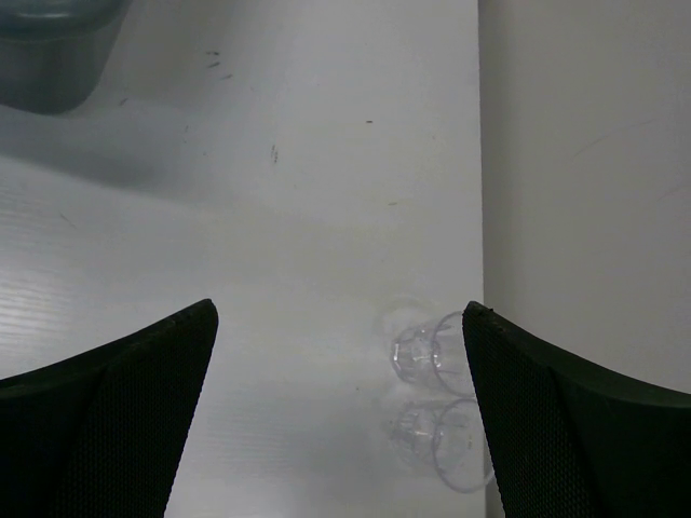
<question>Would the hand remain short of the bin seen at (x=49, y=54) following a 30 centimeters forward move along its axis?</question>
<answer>Nope.</answer>
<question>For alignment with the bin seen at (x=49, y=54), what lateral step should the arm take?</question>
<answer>Left by 15.0 centimeters.</answer>
